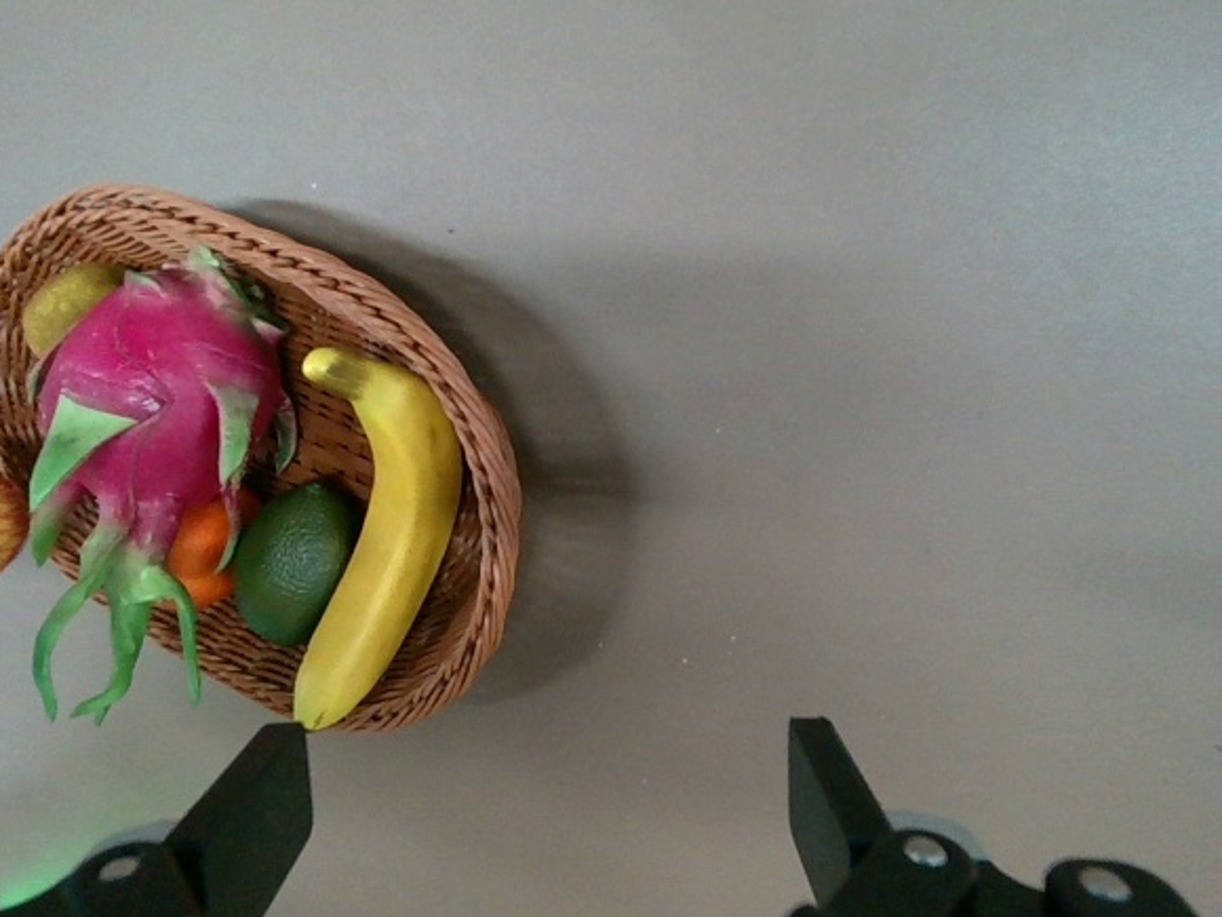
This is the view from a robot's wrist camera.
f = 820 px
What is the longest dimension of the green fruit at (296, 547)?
8.3 centimeters
